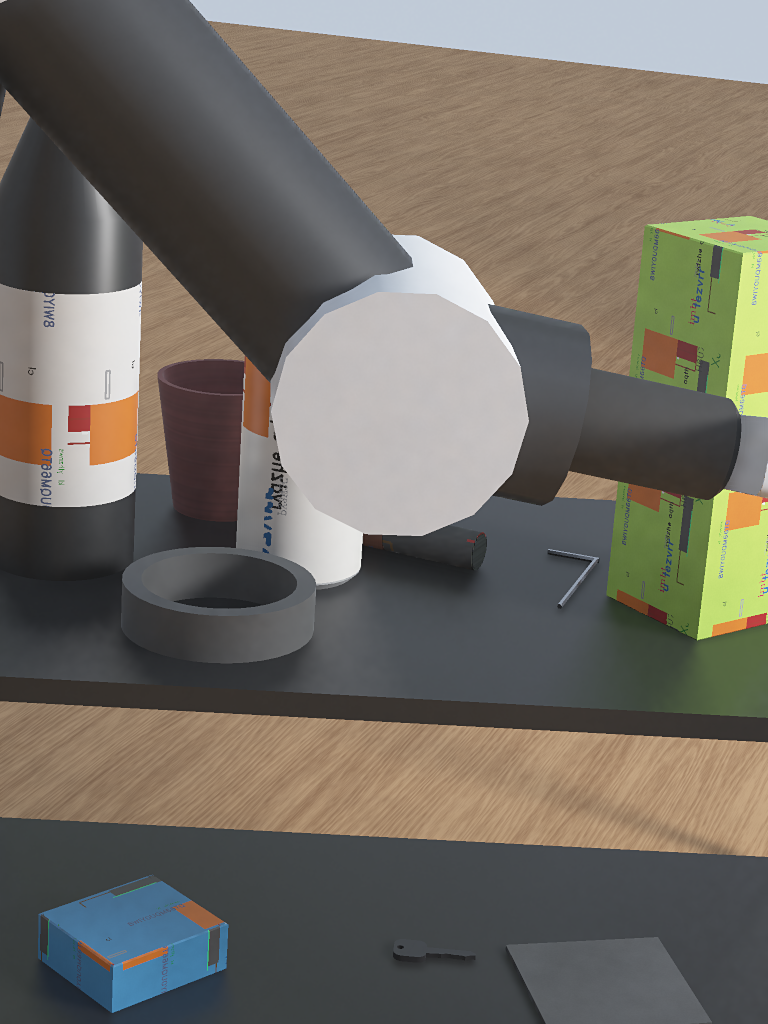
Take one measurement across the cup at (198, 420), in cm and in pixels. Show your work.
Real size ≈ 9.5 cm
Edges: (194, 517), (201, 359)
Apparent size = √((201 − 194)² + (517 − 359)²) = 158 px
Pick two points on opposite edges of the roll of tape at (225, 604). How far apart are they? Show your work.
Real size ≈ 9.3 cm
Edges: (121, 604), (314, 604)
Apparent size = 314 − 121 = 193 px
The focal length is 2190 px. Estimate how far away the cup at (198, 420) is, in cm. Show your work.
Depth = focal length × real size ÷ apparent size = 2190 × 9.5 ÷ 158 = 131.7 cm
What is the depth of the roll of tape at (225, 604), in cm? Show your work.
Depth = focal length × real size ÷ apparent size = 2190 × 9.3 ÷ 193 = 105.5 cm
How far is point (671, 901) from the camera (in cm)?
132.1
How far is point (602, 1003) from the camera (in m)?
1.199
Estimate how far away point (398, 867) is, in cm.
133.9
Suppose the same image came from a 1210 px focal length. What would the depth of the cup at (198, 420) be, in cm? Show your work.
Depth = focal length × real size ÷ apparent size = 1210 × 9.5 ÷ 158 = 72.8 cm
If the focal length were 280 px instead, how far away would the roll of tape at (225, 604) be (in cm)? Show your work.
Depth = focal length × real size ÷ apparent size = 280 × 9.3 ÷ 193 = 13.5 cm
